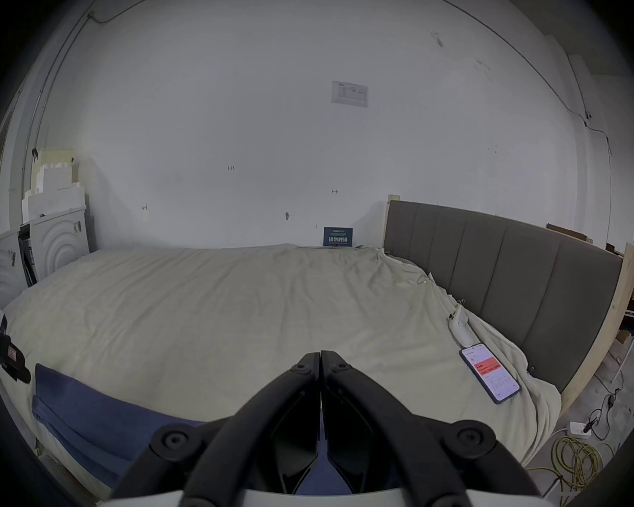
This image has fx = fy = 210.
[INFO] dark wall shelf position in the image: Not found
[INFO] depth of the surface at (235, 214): 116.2 centimetres
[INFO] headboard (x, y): (506, 278)
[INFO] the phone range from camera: 27.7 centimetres
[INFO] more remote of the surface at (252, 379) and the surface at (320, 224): The surface at (320, 224)
